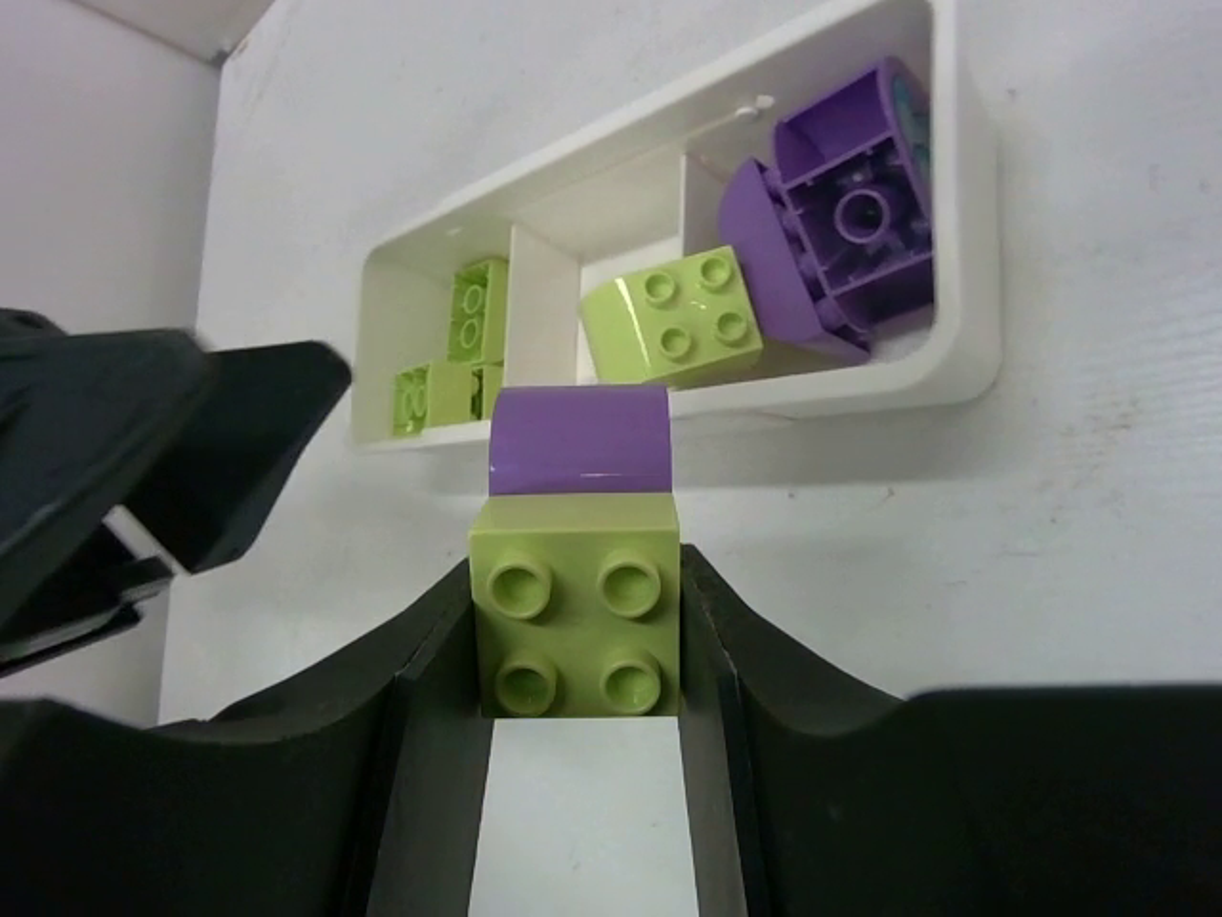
**Quick one: the yellow-green brick at pixel (575, 572) narrower than 0.02 metres?**
no

**Vertically in the image, from the purple brick at pixel (575, 438) to the white tray at pixel (617, 199): up or down?**
up

**Measured from the camera's view, what's the offset of the white tray at pixel (617, 199) from the yellow-green brick at pixel (575, 572) in left/right, up/down and forward/back? I need it in metres. Count left and down and forward as positive.**
[-0.007, -0.112, 0.159]

**Camera-relative depth: does the purple brick at pixel (575, 438) move closer or farther to get to the white tray at pixel (617, 199)?**
farther

